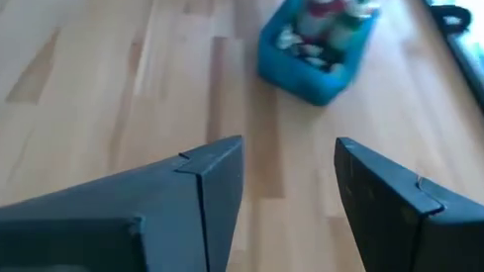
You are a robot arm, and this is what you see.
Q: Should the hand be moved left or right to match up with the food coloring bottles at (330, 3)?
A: right
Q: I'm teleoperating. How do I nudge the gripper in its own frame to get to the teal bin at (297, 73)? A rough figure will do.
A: right 30 mm / down 57 mm / forward 280 mm
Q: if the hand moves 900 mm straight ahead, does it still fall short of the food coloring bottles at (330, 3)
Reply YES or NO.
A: NO
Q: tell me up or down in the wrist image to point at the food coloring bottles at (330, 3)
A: up
